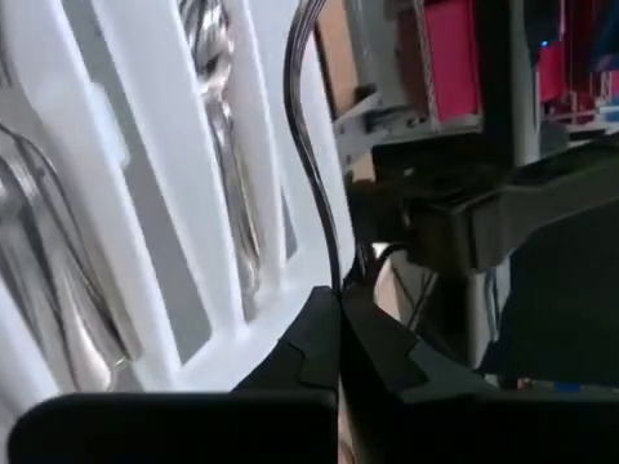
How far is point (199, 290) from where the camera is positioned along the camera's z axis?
25.1cm

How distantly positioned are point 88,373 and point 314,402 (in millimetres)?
183

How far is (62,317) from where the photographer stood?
167mm

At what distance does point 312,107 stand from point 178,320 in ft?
0.569

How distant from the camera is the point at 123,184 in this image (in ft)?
0.578

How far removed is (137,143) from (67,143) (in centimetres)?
5.7

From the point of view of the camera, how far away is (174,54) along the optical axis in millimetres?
196

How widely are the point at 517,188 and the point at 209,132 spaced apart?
224 millimetres

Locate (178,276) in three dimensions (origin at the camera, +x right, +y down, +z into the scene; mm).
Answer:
(-75, 26, 237)

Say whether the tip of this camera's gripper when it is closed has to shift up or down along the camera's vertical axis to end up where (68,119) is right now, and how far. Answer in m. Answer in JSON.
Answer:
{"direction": "up", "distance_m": 0.064}

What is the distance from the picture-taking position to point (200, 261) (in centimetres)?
24.6

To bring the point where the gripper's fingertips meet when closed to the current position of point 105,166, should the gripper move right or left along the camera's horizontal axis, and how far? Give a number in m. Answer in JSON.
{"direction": "left", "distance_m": 0.090}

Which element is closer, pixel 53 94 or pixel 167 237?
pixel 53 94

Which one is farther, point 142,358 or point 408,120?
point 408,120

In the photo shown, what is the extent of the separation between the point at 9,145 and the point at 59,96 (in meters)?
0.026

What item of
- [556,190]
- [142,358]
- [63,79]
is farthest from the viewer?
[556,190]

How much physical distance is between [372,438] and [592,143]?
0.356 metres

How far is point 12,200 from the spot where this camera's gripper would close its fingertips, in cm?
12.2

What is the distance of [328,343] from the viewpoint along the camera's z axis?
74mm

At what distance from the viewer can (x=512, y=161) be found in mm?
712

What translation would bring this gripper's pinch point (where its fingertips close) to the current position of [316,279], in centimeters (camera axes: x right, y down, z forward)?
(-0.1, 1.7, 22.4)

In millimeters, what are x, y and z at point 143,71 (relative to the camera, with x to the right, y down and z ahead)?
(-82, -80, 204)

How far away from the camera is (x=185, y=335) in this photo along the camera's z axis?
23.9 centimetres

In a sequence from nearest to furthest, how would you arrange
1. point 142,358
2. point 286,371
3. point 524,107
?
point 286,371 → point 142,358 → point 524,107

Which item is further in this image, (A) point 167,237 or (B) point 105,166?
(A) point 167,237

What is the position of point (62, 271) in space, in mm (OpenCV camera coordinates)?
(-101, 16, 165)

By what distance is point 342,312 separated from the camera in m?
0.089
